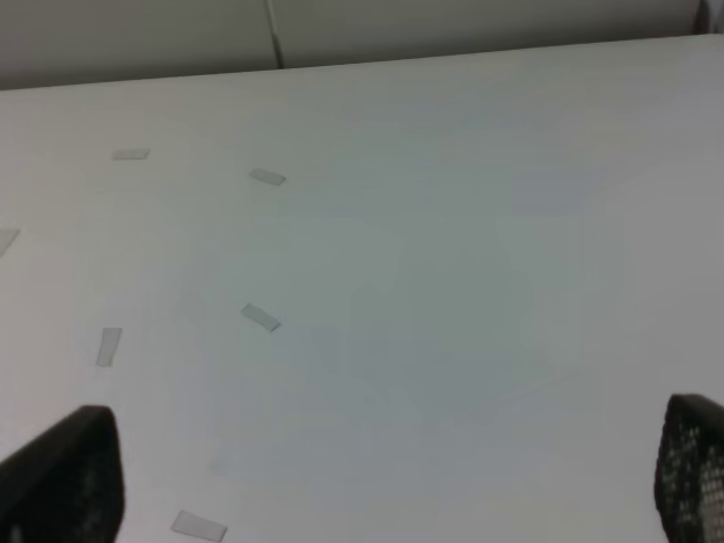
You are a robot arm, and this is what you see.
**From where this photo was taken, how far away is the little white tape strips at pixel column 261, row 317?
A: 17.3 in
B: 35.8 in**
A

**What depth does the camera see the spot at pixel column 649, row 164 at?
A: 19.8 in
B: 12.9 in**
A

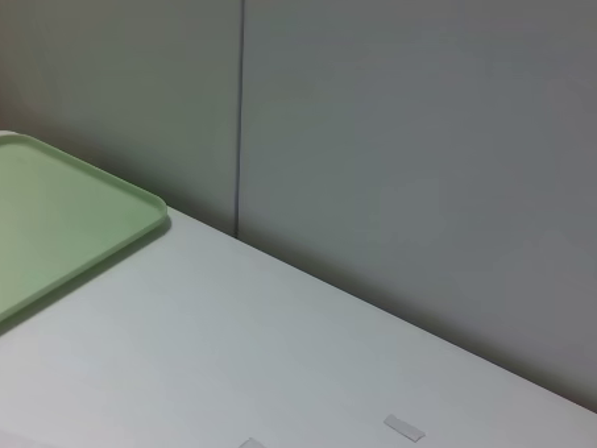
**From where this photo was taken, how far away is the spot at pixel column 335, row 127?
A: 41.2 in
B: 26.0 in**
B

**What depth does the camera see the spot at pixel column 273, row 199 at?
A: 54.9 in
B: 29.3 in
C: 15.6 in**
B

